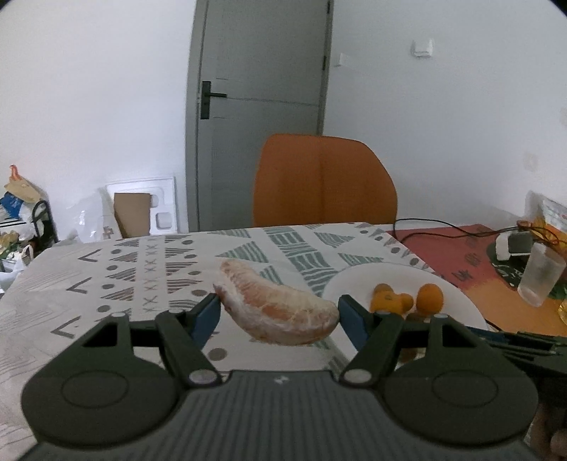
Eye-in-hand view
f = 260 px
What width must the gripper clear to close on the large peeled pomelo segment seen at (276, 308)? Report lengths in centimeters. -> approx. 3.3 cm
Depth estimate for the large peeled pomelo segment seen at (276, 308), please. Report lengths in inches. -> approx. 5.1 in
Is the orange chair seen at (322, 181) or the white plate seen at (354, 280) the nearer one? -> the white plate
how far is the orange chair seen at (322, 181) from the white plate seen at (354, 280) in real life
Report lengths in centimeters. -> approx. 51.2 cm
